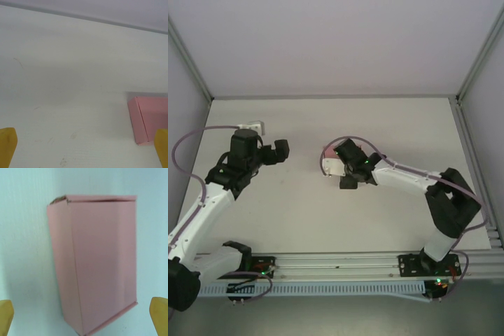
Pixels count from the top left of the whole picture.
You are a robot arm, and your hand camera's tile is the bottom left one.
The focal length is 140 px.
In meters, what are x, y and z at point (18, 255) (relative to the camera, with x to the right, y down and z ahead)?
(-0.068, 0.004, 0.140)

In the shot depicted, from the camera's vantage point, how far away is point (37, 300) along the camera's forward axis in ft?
0.520

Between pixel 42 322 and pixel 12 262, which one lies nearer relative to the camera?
pixel 12 262

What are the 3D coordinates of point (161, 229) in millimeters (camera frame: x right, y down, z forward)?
(157, -45, 283)

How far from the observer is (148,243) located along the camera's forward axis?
0.265m

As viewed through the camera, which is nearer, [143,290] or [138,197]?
[138,197]

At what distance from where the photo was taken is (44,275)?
0.520ft

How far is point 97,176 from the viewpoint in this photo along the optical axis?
17.9 centimetres

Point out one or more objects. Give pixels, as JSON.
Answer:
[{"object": "paper box", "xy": [100, 262]}]

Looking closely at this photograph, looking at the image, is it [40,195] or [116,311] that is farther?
[116,311]

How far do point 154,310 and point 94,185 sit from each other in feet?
0.516

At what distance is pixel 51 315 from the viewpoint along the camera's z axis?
17.1 cm

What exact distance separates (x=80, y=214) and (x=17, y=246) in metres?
0.074

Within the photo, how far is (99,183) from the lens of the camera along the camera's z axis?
0.182 metres

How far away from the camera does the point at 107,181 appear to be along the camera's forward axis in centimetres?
19.0

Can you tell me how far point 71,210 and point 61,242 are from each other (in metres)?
0.035

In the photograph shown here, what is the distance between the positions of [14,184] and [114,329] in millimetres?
265

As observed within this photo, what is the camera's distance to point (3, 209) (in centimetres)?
12.6
